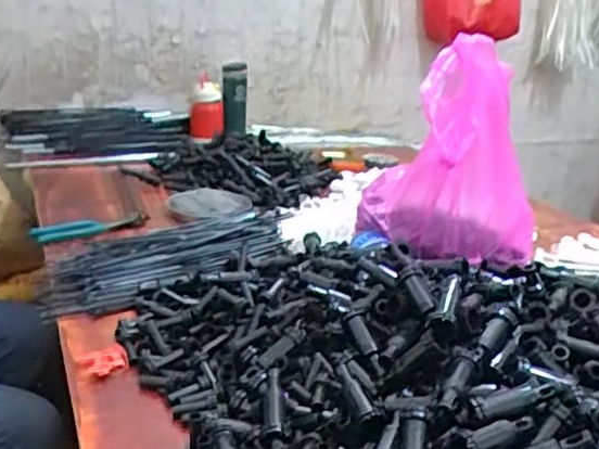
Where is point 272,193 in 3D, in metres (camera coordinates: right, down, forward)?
(-0.047, -0.054, 1.139)

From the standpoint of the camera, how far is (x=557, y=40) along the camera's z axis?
6.205ft

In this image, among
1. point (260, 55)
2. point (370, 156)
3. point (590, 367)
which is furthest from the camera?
point (260, 55)

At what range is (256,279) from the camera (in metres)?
0.72

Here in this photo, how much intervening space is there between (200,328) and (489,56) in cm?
48.8

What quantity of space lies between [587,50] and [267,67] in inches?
38.72

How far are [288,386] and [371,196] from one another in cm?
37.4

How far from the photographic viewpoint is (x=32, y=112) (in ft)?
4.58

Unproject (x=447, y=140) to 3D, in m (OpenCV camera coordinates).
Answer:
(0.176, -0.100, 0.773)

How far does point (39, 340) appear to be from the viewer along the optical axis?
3.602 feet

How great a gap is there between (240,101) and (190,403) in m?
1.25

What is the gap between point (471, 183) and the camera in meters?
0.80

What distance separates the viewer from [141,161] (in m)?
1.34

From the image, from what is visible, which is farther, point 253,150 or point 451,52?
point 253,150

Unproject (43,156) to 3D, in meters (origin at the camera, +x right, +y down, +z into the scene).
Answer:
(-0.522, -0.138, 1.327)

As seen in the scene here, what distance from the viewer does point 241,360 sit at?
585 millimetres

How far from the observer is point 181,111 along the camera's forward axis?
1648 mm

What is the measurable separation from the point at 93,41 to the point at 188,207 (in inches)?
26.18

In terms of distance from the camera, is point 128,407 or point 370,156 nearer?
point 128,407

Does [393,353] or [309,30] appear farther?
[309,30]

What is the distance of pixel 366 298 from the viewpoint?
60.9 cm

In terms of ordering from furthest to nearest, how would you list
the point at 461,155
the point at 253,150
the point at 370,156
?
the point at 370,156 → the point at 253,150 → the point at 461,155

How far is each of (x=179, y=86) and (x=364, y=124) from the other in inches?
21.18
